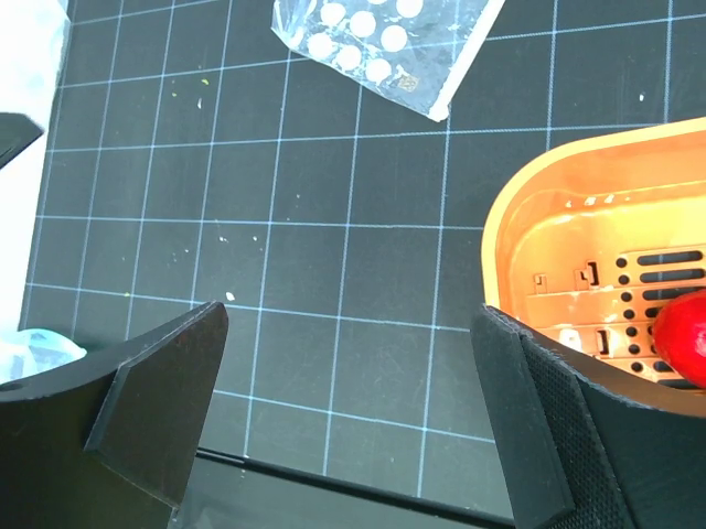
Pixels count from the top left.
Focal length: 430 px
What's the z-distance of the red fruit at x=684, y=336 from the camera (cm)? 32.2 centimetres
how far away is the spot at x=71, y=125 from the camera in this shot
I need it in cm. 68.1 centimetres
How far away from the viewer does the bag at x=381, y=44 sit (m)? 0.513 metres
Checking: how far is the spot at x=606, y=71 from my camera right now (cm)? 43.6 centimetres
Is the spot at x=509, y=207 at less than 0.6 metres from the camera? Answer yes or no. yes
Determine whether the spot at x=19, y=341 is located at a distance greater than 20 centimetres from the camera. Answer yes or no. yes
